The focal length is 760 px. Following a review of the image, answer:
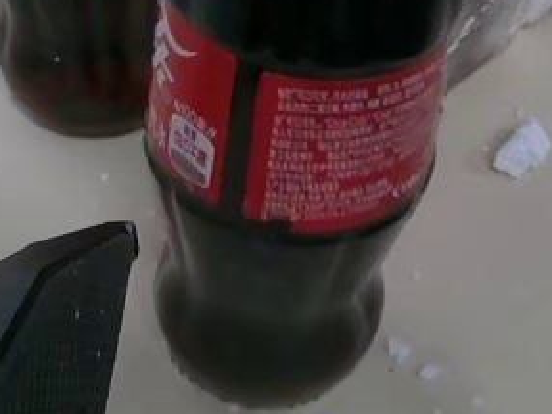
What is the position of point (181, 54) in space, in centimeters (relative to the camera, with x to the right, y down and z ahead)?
(-1.5, -2.4, 12.0)

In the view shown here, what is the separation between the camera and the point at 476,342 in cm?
20.2

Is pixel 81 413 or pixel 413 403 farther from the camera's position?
pixel 413 403

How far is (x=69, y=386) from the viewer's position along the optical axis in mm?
81

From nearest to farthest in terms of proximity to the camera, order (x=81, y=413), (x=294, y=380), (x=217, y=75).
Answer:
(x=81, y=413), (x=217, y=75), (x=294, y=380)

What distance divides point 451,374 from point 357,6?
12.0 centimetres

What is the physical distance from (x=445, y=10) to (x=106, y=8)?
120 millimetres

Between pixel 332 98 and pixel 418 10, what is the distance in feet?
0.061

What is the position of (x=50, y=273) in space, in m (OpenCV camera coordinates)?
(-0.023, 0.007, 0.080)

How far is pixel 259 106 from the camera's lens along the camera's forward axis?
0.117 meters

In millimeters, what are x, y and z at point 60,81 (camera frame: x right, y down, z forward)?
(-64, -37, 229)

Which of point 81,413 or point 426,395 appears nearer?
point 81,413

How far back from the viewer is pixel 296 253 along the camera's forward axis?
0.137 meters

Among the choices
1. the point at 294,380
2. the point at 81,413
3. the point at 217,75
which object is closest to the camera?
the point at 81,413

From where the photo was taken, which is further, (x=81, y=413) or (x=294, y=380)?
(x=294, y=380)

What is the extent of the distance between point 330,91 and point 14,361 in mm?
63

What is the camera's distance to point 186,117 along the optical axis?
126mm

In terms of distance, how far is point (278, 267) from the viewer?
142 mm

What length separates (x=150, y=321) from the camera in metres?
0.199

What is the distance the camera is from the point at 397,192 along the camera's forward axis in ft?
0.443

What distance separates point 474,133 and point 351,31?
0.153 metres

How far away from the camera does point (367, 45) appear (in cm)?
11.1

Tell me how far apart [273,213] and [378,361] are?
8.3 centimetres
